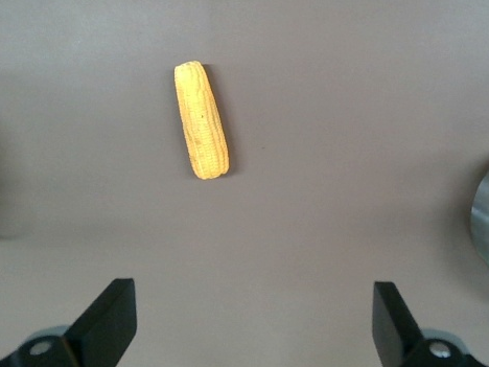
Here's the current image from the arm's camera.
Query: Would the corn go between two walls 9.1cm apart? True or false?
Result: true
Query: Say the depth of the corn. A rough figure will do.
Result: 52cm
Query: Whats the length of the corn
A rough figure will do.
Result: 15cm
